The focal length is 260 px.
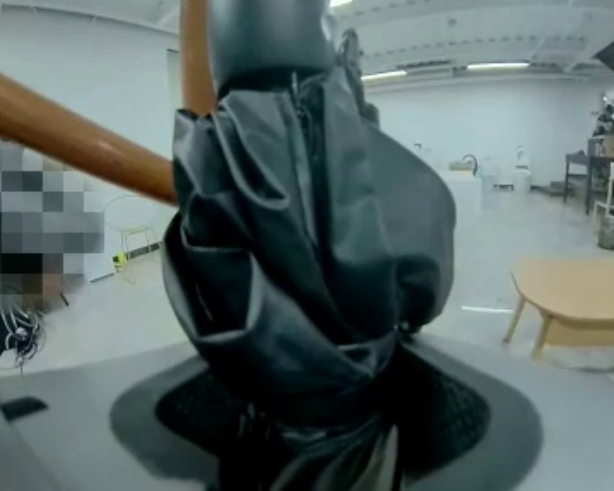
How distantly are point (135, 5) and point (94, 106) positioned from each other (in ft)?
4.207

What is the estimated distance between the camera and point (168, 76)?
8.690 ft

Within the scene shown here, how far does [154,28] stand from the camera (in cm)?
215.3

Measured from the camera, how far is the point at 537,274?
0.811m

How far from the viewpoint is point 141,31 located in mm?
2155

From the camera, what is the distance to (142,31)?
2.172 meters

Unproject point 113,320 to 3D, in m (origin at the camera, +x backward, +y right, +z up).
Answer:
(-1.577, -1.338, -0.559)

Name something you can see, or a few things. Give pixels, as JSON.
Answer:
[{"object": "folded dark grey umbrella", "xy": [301, 281]}, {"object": "wooden coat stand", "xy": [72, 139]}]

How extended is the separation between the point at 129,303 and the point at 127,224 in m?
1.096

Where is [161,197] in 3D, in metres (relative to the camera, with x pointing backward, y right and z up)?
(-0.098, -0.061, 0.018)

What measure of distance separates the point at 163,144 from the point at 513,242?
13.792ft

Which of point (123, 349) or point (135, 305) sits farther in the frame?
point (135, 305)

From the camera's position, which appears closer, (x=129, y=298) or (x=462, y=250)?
(x=129, y=298)

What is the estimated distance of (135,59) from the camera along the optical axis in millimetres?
2248

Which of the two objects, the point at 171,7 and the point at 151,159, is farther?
the point at 171,7

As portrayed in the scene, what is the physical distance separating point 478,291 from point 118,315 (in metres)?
2.519

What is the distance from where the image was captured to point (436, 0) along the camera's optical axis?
6.899 feet

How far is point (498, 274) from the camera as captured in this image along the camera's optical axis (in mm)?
1715
